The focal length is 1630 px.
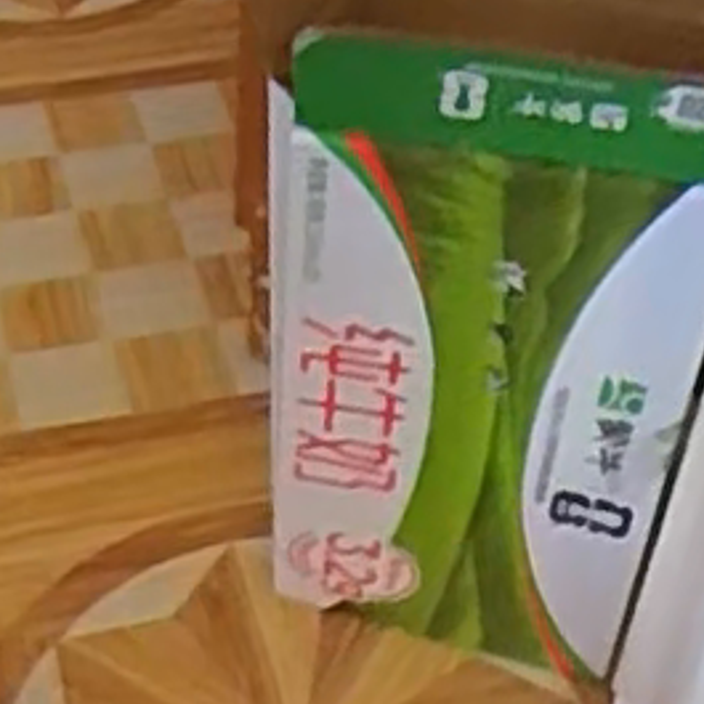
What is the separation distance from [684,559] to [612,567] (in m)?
0.090

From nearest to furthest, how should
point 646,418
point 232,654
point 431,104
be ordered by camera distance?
point 431,104, point 646,418, point 232,654

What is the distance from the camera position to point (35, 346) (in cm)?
104.7

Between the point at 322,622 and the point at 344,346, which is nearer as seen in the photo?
the point at 344,346

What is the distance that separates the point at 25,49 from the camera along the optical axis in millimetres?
1318

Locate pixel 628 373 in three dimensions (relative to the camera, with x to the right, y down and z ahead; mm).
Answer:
(120, 9, 710)

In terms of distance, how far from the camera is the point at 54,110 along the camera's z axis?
1.263m

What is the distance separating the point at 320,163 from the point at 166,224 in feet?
1.604

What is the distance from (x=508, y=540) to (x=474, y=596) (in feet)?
0.173

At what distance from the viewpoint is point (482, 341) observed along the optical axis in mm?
718

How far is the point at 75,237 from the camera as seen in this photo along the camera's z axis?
3.667ft

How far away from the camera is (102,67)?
1.299 meters

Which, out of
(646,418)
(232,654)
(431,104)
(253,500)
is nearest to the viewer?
(431,104)

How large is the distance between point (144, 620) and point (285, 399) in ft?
0.616

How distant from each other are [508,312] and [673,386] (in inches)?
3.12

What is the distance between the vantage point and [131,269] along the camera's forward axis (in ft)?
3.591

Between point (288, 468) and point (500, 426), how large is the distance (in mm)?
118

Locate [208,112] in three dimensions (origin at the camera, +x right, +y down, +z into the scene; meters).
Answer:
(-0.112, -0.186, 1.257)

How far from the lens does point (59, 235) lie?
1.121m

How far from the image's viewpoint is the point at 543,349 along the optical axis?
0.713 m

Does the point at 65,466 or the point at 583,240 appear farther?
the point at 65,466

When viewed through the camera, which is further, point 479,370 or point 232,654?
point 232,654

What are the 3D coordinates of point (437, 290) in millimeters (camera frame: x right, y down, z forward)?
(37, -26, 705)
